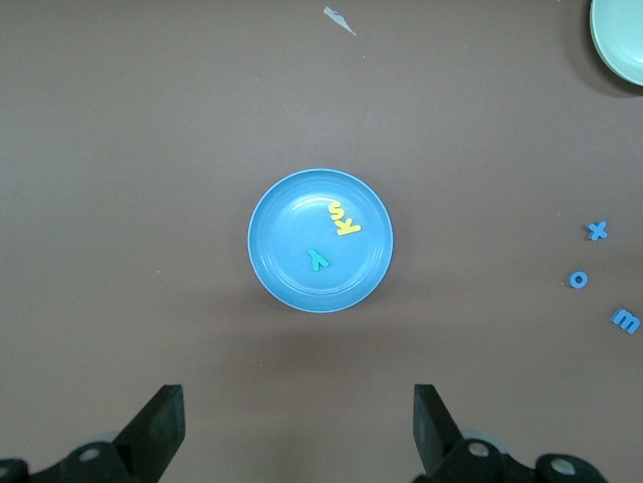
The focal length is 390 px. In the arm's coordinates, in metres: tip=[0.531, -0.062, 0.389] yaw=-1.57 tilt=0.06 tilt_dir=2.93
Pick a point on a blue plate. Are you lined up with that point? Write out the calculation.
Blue plate: pixel (319, 231)
Spot straight below the gripper: (320, 250)
Gap right in the image ~ -0.001 m
Gap up in the image ~ 0.026 m
Image right, in the arm's axes = (cos(yaw), sin(yaw)) = (cos(-1.57), sin(-1.57)) = (0.001, -1.000)
Image up, in the arm's axes = (-sin(yaw), cos(yaw)) = (1.000, 0.001)
Move = gap right * image right + gap up * image up = -0.001 * (0.001, -1.000) + 0.026 * (1.000, 0.001) = (0.026, 0.001) m
Target = tip + move = (0.531, -0.062) + (0.026, 0.001) = (0.557, -0.061) m
Distance to move = sqrt(0.026**2 + 0.001**2) = 0.026 m
Lined up (within 0.02 m)? 0.026 >= 0.02, so no
